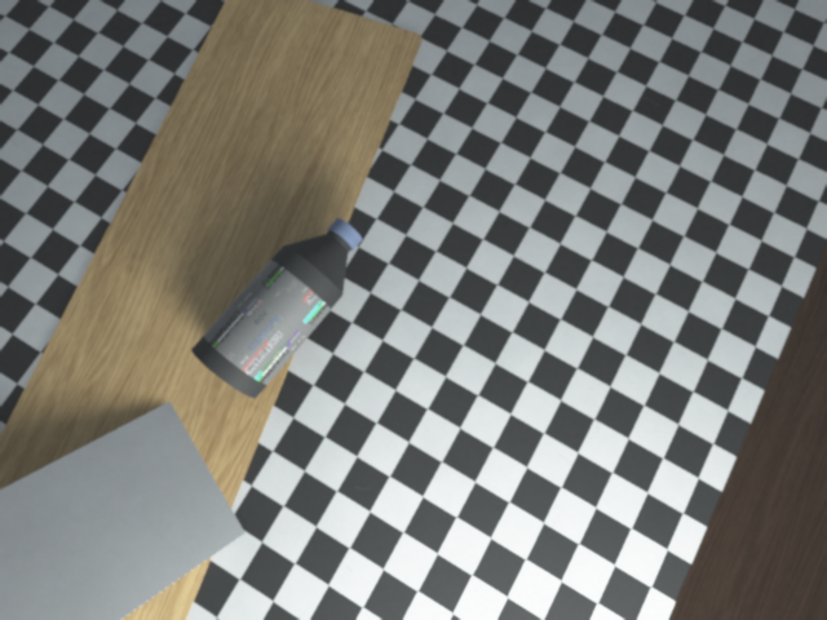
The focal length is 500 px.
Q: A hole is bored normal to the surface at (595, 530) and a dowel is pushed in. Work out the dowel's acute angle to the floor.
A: 90 deg
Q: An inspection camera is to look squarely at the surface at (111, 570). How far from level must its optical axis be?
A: 69 deg
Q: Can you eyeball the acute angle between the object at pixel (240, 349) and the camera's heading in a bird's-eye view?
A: 38 deg
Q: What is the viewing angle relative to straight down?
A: 13 deg
